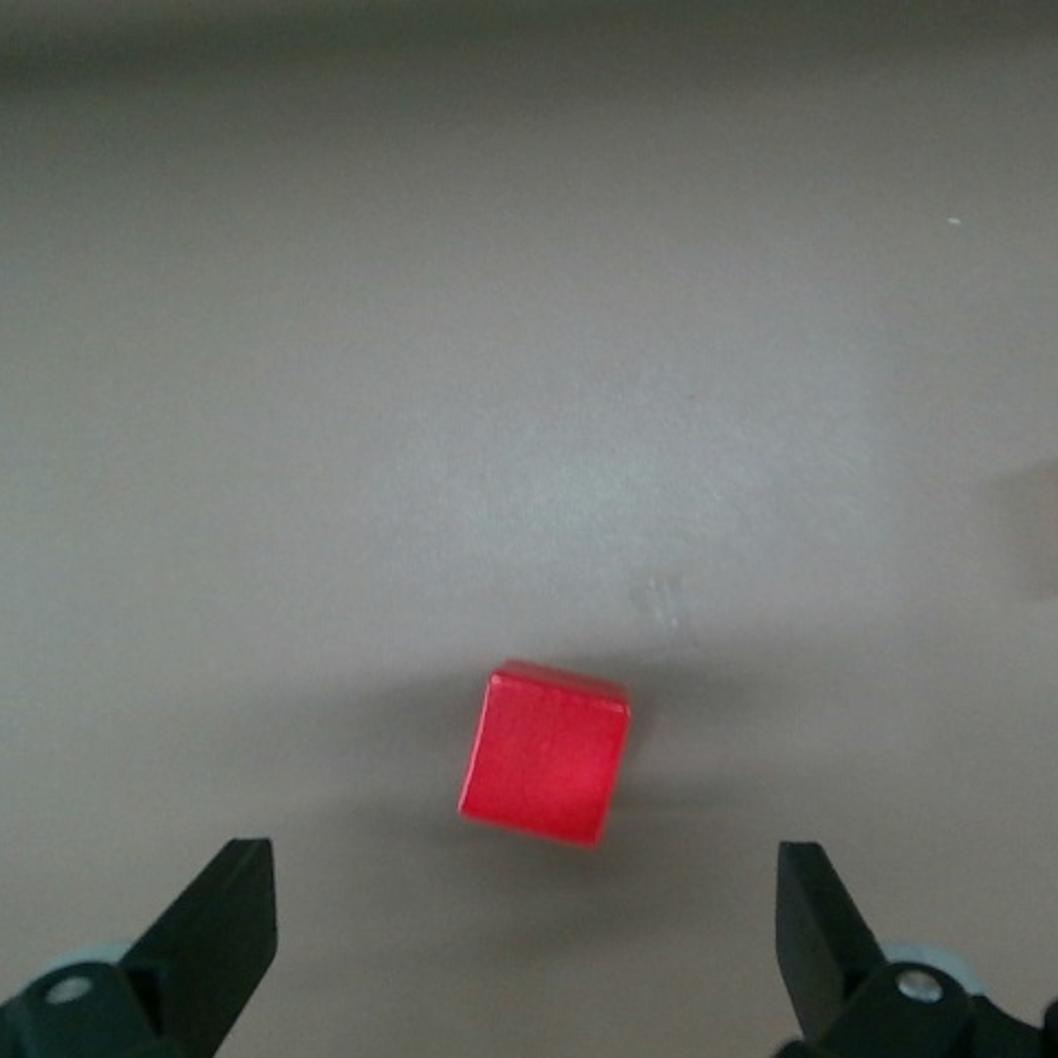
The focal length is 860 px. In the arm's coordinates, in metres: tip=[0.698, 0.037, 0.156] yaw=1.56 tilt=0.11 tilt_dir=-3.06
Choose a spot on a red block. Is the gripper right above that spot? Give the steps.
Red block: at (554, 726)
Going straight down, the gripper lands at: (556, 736)
Gap right in the image ≈ -0.001 m
Gap up in the image ≈ 0.003 m
Image right, in the arm's axes = (cos(yaw), sin(yaw)) = (cos(1.56), sin(1.56)) = (0.011, 1.000)
Image up, in the arm's axes = (-sin(yaw), cos(yaw)) = (-1.000, 0.011)
Move = gap right × image right + gap up × image up = -0.001 × (0.011, 1.000) + 0.003 × (-1.000, 0.011) = (-0.003, -0.001) m
Target = tip + move = (0.698, 0.037) + (-0.003, -0.001) = (0.695, 0.036) m
Distance to move = √((-0.003)² + (-0.001)²) = 0.003 m
Lined up (within 0.02 m)? 0.003 < 0.02, so yes
